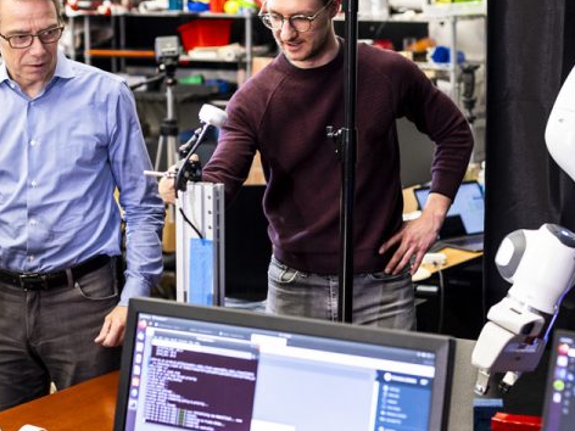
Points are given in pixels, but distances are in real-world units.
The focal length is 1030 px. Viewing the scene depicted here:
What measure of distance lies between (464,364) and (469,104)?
335 centimetres

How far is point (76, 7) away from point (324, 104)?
4.75m

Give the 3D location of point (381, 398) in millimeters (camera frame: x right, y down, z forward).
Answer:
(101, 196, 1099)

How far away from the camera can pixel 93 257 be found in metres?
2.26

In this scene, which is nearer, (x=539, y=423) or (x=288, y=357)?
(x=288, y=357)

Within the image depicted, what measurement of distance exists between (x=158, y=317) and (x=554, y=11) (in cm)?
130

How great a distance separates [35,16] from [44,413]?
831 mm

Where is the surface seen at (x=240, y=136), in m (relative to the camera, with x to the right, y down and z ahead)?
(-0.10, -0.17, 2.28)

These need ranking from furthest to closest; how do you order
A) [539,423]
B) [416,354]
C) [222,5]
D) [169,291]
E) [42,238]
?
1. [222,5]
2. [169,291]
3. [42,238]
4. [539,423]
5. [416,354]

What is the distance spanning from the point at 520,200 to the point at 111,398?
965 mm

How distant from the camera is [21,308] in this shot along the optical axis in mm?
2245

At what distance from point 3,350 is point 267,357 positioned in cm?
128

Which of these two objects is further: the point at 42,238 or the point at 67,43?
the point at 67,43

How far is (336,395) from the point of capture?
1116mm

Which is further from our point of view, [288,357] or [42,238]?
[42,238]

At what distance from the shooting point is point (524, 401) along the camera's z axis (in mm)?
1636

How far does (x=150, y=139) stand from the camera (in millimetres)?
6738

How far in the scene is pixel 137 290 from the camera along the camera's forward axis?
7.21ft

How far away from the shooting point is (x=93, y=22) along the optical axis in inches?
276

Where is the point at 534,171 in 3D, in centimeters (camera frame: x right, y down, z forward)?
(53, -10, 221)

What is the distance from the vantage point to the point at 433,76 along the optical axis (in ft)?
17.3

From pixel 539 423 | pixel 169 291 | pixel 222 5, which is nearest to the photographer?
pixel 539 423

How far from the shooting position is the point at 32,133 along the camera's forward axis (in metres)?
2.25
